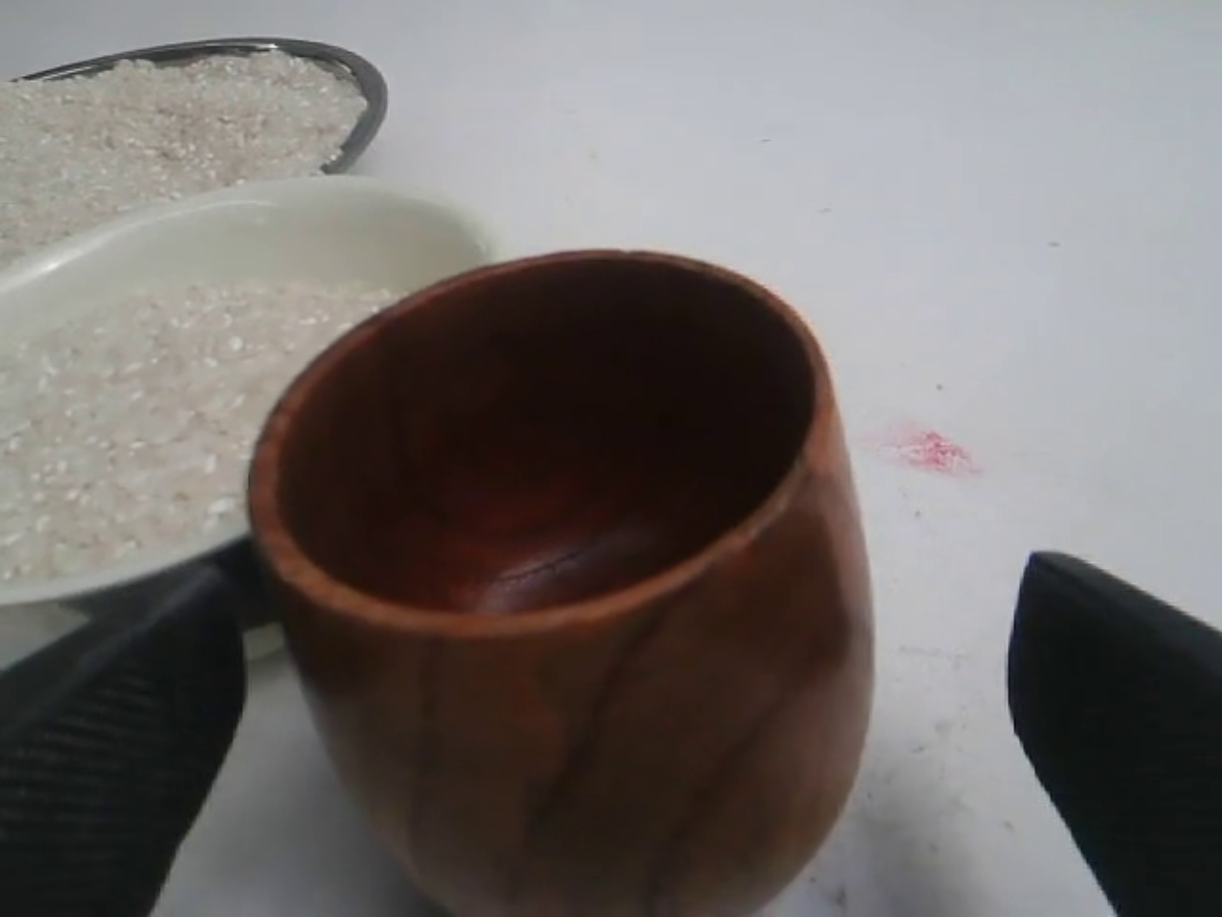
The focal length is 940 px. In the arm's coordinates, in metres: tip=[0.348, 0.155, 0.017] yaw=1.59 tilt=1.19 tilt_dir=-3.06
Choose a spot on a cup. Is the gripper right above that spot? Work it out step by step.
Cup: pixel (575, 631)
Spot straight below the gripper: (649, 833)
Error right in the picture ~ -0.001 m
Error up in the picture ~ -0.016 m (as if seen from straight overhead; perspective puts the point's pixel above the landing spot)
Picture right, in the arm's axes = (cos(yaw), sin(yaw)) = (cos(1.59), sin(1.59)) = (-0.019, 1.000)
Picture up, in the arm's axes = (-sin(yaw), cos(yaw)) = (-1.000, -0.019)
Move = error right * picture right + error up * picture up = -0.001 * (-0.019, 1.000) + (-0.016) * (-1.000, -0.019) = (0.016, -0.001) m
New position = tip + move = (0.348, 0.155) + (0.016, -0.001) = (0.364, 0.154) m
Length of the move = sqrt(0.016**2 + (-0.001)**2) = 0.016 m
Lined up (within 0.02 m)? 0.016 < 0.02, so yes
